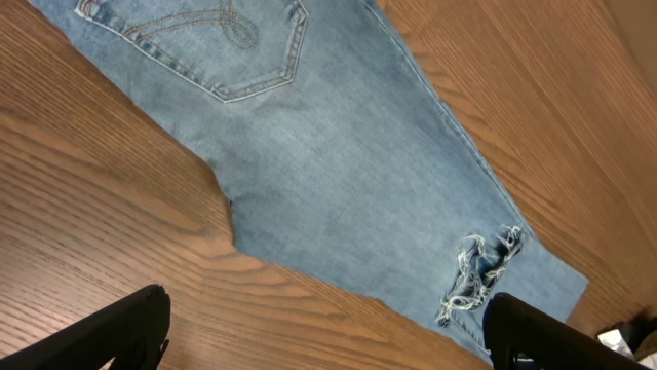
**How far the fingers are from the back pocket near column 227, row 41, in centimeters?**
approximately 26.5 centimeters

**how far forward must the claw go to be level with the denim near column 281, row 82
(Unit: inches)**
approximately 9.8 inches

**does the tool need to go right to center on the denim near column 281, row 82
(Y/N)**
N

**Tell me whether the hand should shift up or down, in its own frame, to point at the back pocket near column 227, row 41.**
up

